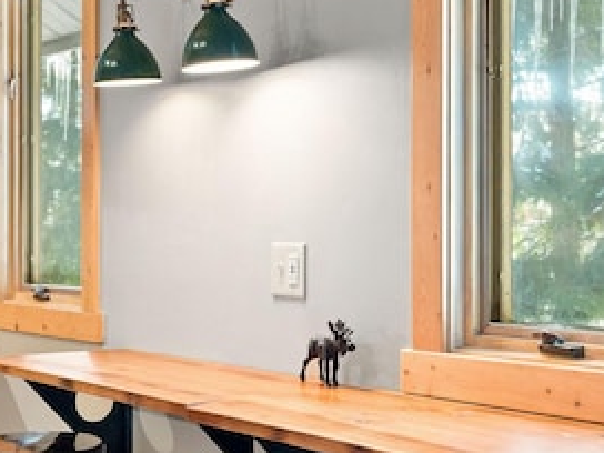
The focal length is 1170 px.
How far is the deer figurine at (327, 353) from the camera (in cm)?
246.5
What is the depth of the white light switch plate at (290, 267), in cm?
267.2
